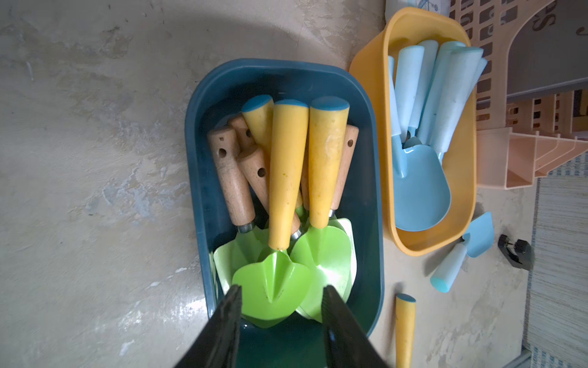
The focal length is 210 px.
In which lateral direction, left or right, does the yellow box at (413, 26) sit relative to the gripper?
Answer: right
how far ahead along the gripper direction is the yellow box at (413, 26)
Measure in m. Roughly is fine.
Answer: 0.20
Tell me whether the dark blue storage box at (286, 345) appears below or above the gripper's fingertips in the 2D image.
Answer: below
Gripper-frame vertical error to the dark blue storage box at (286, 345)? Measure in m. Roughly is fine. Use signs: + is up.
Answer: -0.14
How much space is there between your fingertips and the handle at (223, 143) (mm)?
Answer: 115
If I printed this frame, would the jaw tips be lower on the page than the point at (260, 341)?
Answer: no
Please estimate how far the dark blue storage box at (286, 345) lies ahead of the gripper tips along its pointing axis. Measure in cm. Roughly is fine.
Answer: 5
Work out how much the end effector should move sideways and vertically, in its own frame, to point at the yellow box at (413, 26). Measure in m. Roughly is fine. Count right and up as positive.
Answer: (0.14, 0.12)
